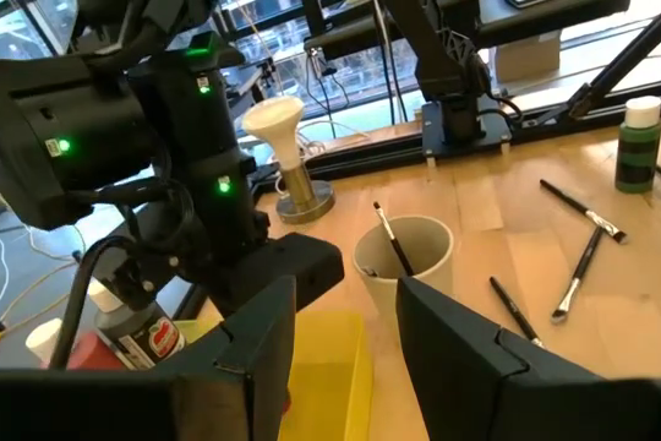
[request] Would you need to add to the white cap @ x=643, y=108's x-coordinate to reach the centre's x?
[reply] no
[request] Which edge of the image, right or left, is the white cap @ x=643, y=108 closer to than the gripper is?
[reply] right
